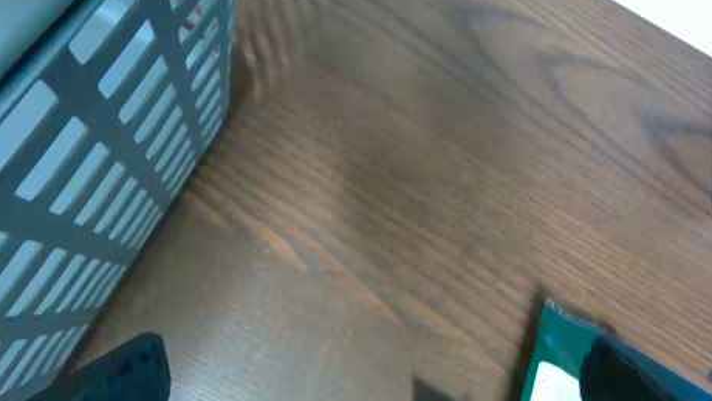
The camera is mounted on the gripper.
Question: Determine whether the point at column 477, row 183 is located at a distance greater than 600 millimetres from the camera.
A: Yes B: No
Answer: B

Question: Is the point at column 463, row 276 less than 800 millimetres away from where the picture was taken?
A: Yes B: No
Answer: A

Question: Which has the lower depth value, the point at column 17, row 177 or the point at column 434, row 226?
A: the point at column 17, row 177 B: the point at column 434, row 226
Answer: A

Question: Depth estimate for the point at column 474, row 158, please.
A: 854 millimetres B: 1878 millimetres C: 389 millimetres
Answer: C

